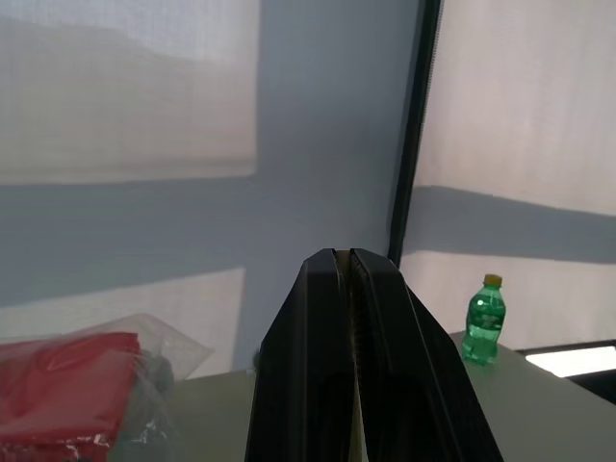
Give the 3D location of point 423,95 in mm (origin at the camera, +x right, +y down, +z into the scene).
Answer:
(255, -301, 838)

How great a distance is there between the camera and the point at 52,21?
0.546m

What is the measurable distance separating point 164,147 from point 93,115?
0.374 feet

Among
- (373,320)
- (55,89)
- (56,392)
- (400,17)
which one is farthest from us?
(400,17)

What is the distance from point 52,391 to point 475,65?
97.0 centimetres

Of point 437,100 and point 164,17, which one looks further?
point 437,100

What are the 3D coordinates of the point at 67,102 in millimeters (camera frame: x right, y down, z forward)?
(-366, -198, 576)

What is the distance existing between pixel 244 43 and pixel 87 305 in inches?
21.05

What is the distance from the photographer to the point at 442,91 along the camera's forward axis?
84.8cm

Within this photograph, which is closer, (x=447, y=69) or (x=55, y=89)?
(x=55, y=89)

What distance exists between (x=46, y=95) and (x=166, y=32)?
0.206 metres

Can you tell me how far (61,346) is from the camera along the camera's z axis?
1.400ft

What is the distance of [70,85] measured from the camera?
1.881 ft

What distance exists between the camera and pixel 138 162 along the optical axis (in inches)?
25.15

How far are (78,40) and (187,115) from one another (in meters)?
0.185

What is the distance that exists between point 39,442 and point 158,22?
1.926 ft

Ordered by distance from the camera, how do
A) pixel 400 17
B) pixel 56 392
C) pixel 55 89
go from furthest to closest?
pixel 400 17 > pixel 55 89 > pixel 56 392

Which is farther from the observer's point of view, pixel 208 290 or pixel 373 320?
pixel 208 290

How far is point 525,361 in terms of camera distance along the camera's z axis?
0.716m

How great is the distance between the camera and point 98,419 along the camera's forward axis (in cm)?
34.4

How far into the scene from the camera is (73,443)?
320 mm

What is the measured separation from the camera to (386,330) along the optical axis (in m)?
0.066

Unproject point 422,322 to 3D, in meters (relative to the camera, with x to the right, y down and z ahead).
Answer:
(0.021, 0.017, 0.070)
